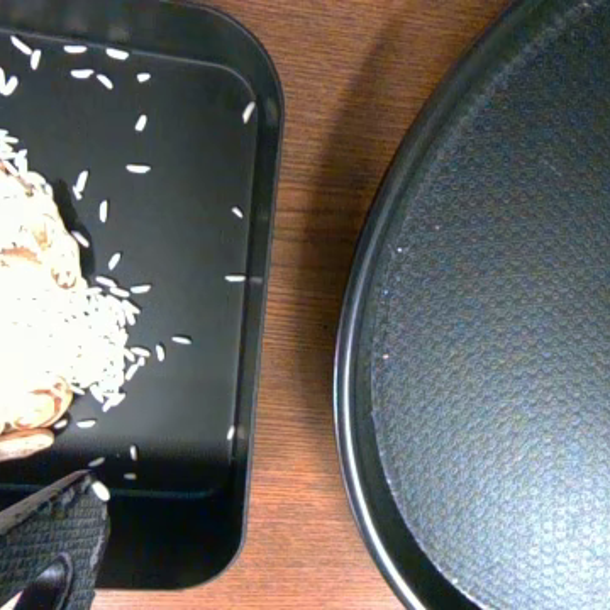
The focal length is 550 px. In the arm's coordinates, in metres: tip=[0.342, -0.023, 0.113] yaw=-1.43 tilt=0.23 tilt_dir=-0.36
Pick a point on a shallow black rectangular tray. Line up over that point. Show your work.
Shallow black rectangular tray: pixel (185, 243)
Spot straight below the gripper: (341, 328)
Offset right in the image ≈ -0.055 m
Offset up in the image ≈ 0.029 m
Image right, in the arm's axes = (cos(yaw), sin(yaw)) = (cos(-1.43), sin(-1.43)) = (0.140, -0.990)
Image up, in the arm's axes = (-sin(yaw), cos(yaw)) = (0.990, 0.140)
Move = offset right * image right + offset up * image up = -0.055 * (0.140, -0.990) + 0.029 * (0.990, 0.140) = (0.021, 0.059) m
Goal = tip + move = (0.342, -0.023) + (0.021, 0.059) = (0.363, 0.036) m
Length of the move = sqrt(0.021^2 + 0.059^2) = 0.063 m
Lined up before the move (within 0.02 m)? 0.063 >= 0.02, so no
